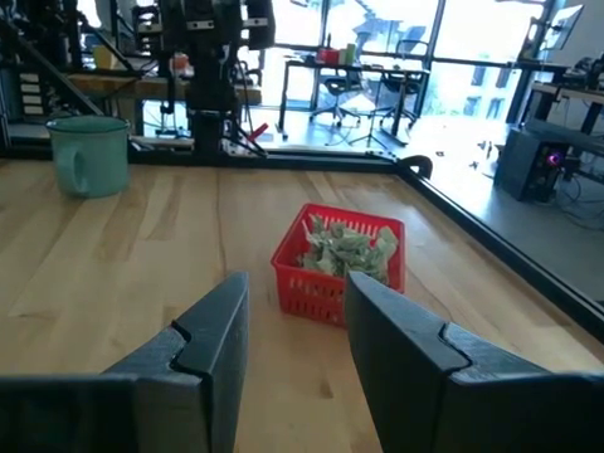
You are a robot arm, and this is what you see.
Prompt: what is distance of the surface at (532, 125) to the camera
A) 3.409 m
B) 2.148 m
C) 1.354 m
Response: A

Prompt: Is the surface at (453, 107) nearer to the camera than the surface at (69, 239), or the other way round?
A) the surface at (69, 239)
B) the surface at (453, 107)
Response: A

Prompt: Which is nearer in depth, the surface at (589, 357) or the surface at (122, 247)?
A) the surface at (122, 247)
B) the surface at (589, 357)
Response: B

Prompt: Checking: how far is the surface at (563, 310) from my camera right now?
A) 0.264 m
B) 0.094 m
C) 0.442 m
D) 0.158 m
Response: C

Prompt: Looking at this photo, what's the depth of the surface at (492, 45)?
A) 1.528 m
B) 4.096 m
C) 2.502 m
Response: B

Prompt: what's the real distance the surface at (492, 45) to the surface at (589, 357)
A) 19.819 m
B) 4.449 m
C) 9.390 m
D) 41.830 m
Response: B

